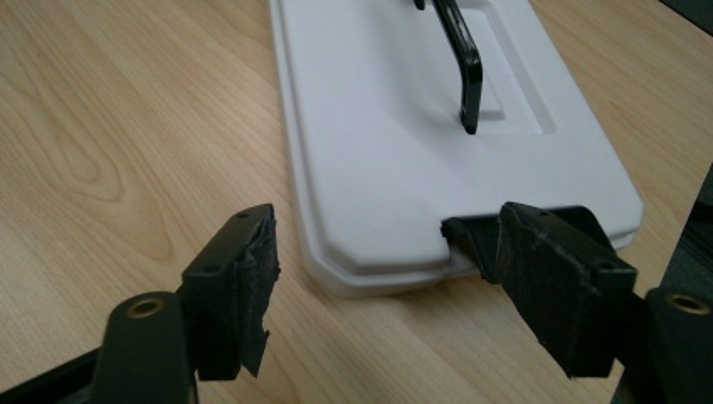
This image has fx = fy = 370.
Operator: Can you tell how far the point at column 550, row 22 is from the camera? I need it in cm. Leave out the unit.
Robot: 29.4
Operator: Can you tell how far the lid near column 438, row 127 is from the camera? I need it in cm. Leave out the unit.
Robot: 17.8
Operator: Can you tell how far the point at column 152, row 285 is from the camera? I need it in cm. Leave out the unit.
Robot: 14.4
